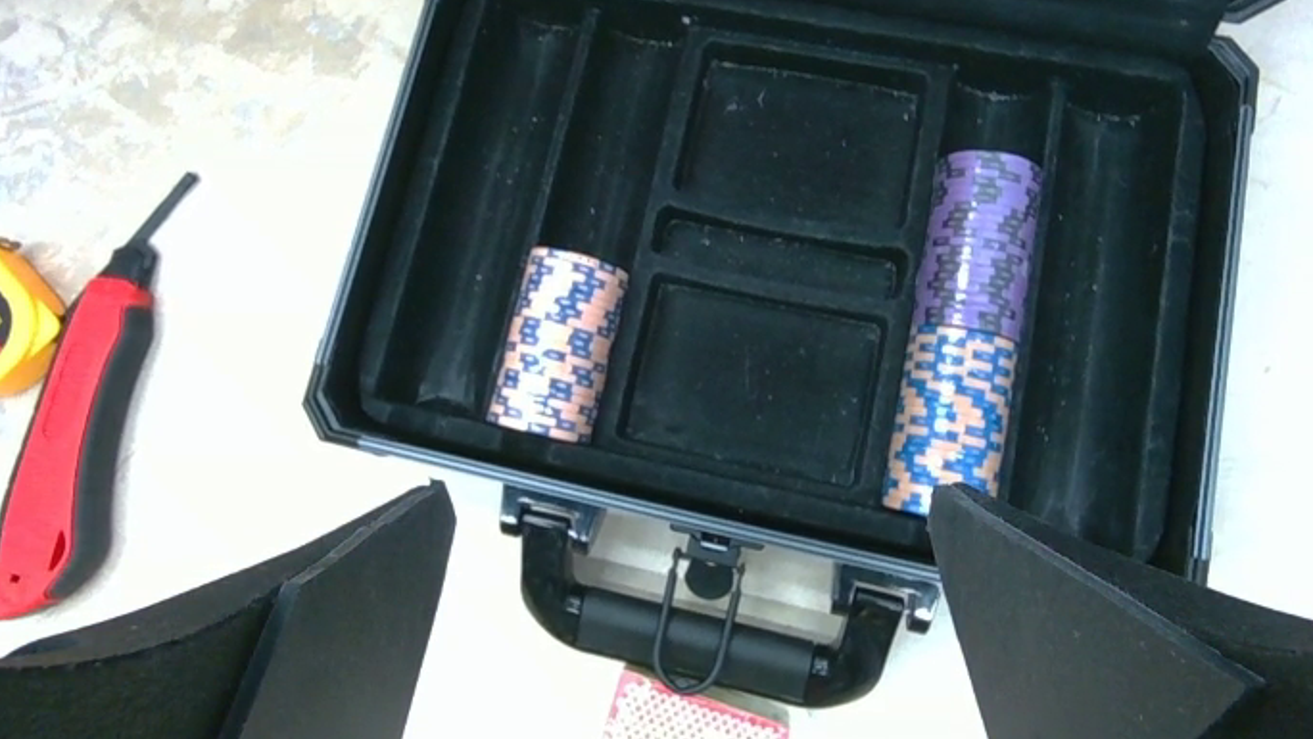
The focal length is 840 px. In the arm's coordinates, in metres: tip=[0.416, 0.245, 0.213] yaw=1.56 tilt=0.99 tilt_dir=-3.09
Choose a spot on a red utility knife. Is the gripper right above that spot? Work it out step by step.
Red utility knife: at (52, 540)
Where the gripper would land: (735, 502)
Gap right in the picture ≈ -0.279 m
Gap up in the picture ≈ -0.014 m
Picture right, in the arm's axes = (cos(yaw), sin(yaw)) = (cos(1.56), sin(1.56)) = (0.011, 1.000)
Picture up, in the arm's axes = (-sin(yaw), cos(yaw)) = (-1.000, 0.011)
Move = gap right × picture right + gap up × picture up = -0.279 × (0.011, 1.000) + (-0.014) × (-1.000, 0.011) = (0.011, -0.279) m
Target = tip + move = (0.416, 0.245) + (0.011, -0.279) = (0.427, -0.034) m
Distance to move = √(0.011² + (-0.279)²) = 0.279 m
Lined up (within 0.02 m)? 0.279 ≥ 0.02, so no
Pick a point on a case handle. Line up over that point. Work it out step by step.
Case handle: at (741, 657)
Where the gripper would land: (735, 502)
Gap right in the picture ≈ 0.001 m
Gap up in the picture ≈ -0.055 m
Picture right, in the arm's axes = (cos(yaw), sin(yaw)) = (cos(1.56), sin(1.56)) = (0.011, 1.000)
Picture up, in the arm's axes = (-sin(yaw), cos(yaw)) = (-1.000, 0.011)
Move = gap right × picture right + gap up × picture up = 0.001 × (0.011, 1.000) + (-0.055) × (-1.000, 0.011) = (0.055, 0.000) m
Target = tip + move = (0.416, 0.245) + (0.055, 0.000) = (0.471, 0.245) m
Distance to move = √(0.055² + 0.000²) = 0.055 m
Lined up before the move (within 0.02 m)? 0.055 ≥ 0.02, so no
